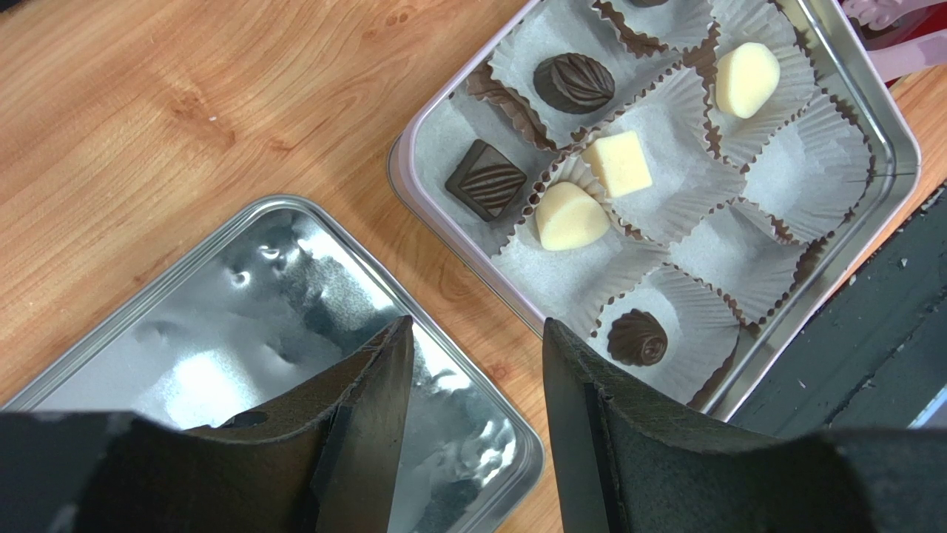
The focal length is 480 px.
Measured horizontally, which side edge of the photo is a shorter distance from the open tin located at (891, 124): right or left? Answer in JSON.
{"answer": "right"}
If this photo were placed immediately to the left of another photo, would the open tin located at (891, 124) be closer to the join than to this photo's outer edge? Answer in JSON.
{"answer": "yes"}
